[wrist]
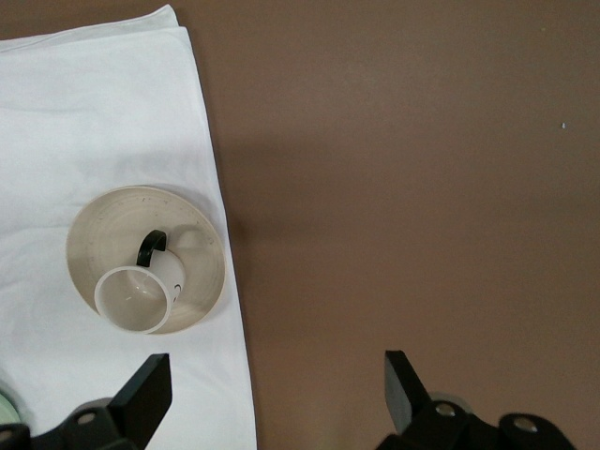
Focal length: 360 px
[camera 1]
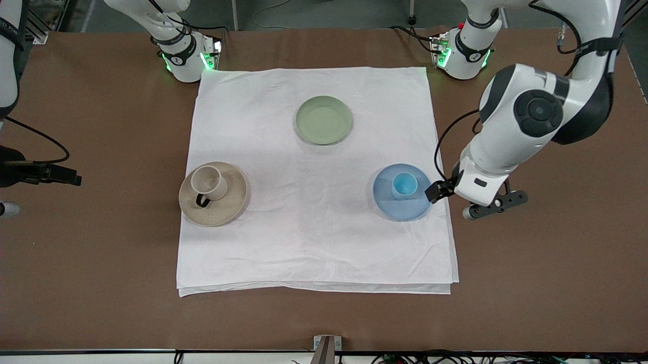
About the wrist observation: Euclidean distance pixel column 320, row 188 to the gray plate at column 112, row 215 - 30 centimeters
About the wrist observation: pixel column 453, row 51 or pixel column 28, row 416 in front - pixel column 453, row 51
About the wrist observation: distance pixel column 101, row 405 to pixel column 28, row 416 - 69 centimeters
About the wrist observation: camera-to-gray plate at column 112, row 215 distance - 51 centimeters
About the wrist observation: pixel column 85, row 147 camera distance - 49 centimeters
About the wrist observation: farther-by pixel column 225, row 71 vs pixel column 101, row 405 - 36 centimeters
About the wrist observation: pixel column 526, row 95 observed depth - 48 centimeters
